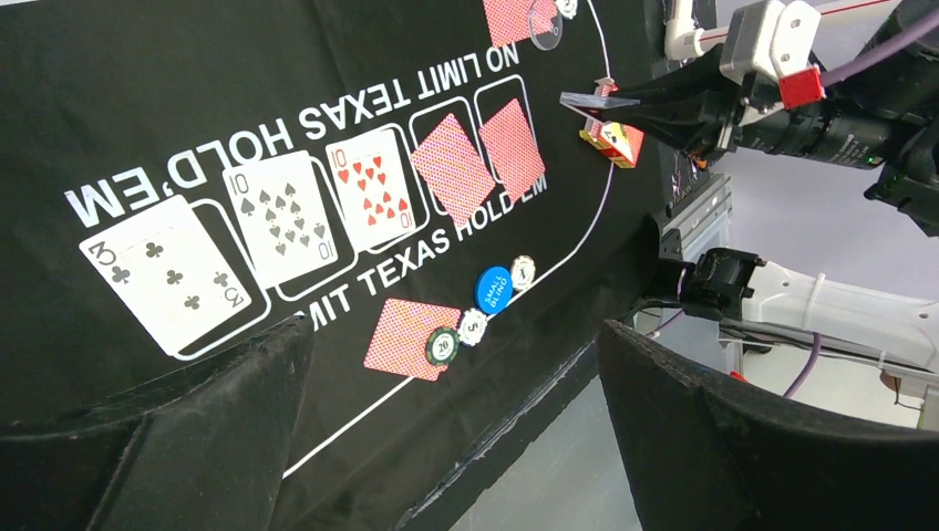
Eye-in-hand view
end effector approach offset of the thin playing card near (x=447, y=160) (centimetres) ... 27.4
